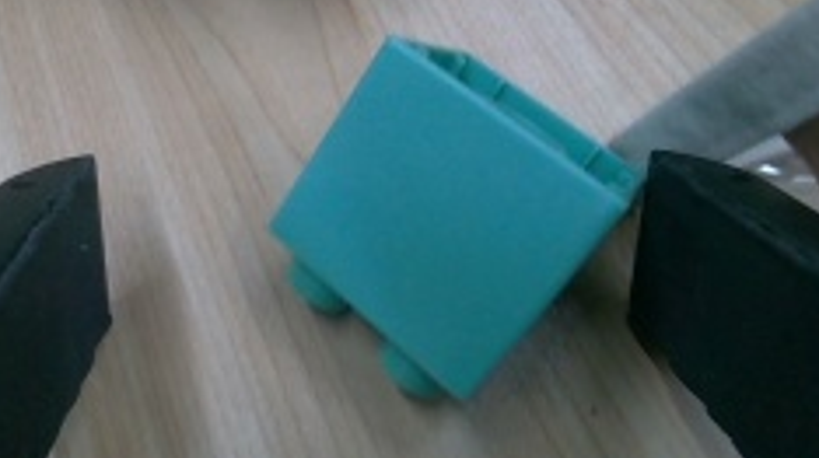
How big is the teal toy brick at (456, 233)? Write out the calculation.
Physical size ≈ 2.8 cm
Endpoints: (325, 135), (549, 303)
Size in pixels = √((549 − 325)² + (303 − 135)²) = 280 px
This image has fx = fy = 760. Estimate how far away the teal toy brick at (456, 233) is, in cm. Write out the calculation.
Distance = focal length × physical size / size in pixels = 760 × 2.8 / 280 = 7.6 cm
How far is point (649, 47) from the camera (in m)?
0.13
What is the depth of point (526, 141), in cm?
7.3
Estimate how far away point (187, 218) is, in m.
0.11
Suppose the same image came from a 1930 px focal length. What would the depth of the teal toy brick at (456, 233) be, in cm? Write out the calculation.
Distance = focal length × physical size / size in pixels = 1930 × 2.8 / 280 = 19.3 cm
